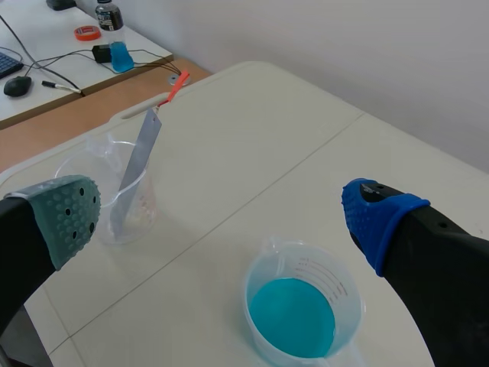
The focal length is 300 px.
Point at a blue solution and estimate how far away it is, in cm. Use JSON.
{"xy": [291, 313], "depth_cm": 28.4}
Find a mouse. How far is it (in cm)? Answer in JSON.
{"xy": [17, 86], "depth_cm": 87.4}
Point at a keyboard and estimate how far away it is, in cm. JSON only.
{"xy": [14, 66], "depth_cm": 95.3}
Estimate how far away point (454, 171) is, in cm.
43.7
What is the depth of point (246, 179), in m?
0.416
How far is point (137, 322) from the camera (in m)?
0.290
